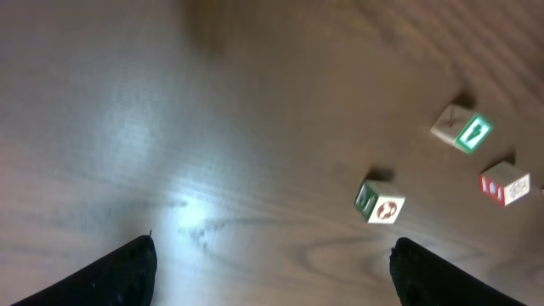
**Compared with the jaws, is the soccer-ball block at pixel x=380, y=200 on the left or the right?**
right

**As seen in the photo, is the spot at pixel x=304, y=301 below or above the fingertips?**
below

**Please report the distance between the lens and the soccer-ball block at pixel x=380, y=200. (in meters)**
0.249 meters

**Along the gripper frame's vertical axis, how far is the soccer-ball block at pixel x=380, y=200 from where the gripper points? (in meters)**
down 0.075 meters

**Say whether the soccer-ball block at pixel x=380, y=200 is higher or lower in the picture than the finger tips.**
higher

